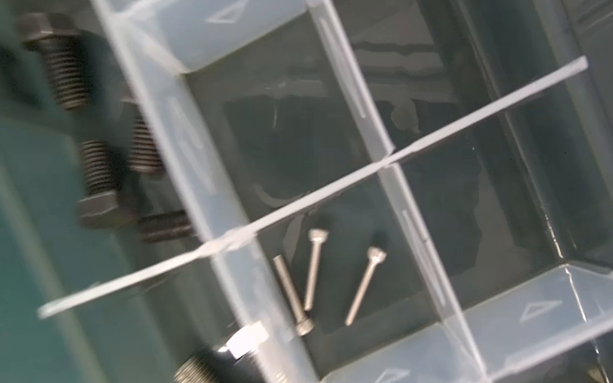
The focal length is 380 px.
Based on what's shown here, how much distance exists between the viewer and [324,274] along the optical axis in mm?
178

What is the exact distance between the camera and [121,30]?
129mm

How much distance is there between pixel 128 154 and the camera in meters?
0.183

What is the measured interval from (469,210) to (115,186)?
0.527ft

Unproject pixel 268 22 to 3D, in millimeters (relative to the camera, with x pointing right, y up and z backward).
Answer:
(-16, 67, -172)

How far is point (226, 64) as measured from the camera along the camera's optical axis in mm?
181

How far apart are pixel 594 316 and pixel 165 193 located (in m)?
0.176

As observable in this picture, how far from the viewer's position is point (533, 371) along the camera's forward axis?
171 mm

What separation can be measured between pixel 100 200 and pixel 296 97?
9.5 centimetres

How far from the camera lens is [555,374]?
6.70 inches

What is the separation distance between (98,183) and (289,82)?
0.095 metres

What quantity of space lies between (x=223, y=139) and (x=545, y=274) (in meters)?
0.158

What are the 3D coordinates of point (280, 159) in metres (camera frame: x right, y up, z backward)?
(-0.011, 0.013, -0.180)

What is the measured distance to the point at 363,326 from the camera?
0.176 meters

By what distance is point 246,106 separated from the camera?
0.181m

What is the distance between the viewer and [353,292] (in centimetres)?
17.7

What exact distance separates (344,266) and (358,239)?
0.014 meters

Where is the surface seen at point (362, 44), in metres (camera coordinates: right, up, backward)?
(0.026, 0.061, -0.178)
